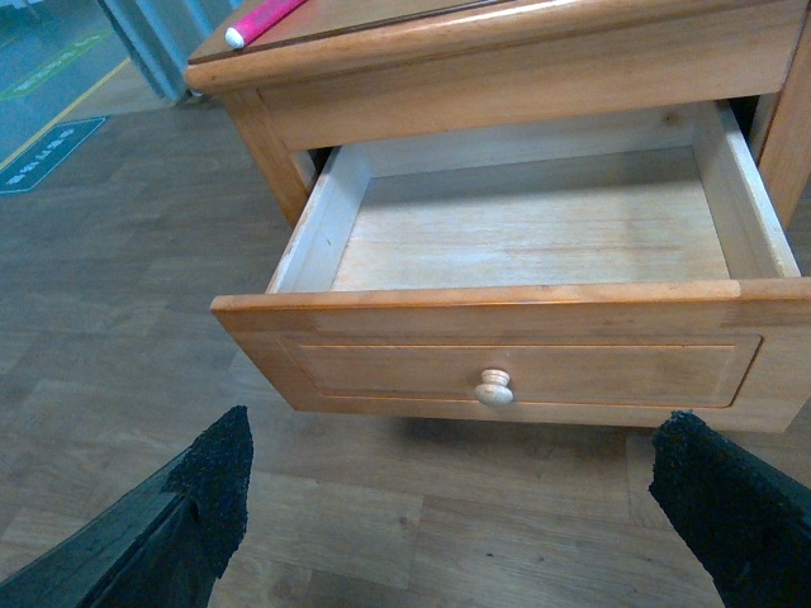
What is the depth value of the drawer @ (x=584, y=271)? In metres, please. 0.408 m
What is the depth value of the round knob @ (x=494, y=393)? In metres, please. 0.313 m
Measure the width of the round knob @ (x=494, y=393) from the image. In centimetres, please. 2.0 cm
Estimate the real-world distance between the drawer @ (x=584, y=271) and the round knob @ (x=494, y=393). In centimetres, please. 15.4 cm
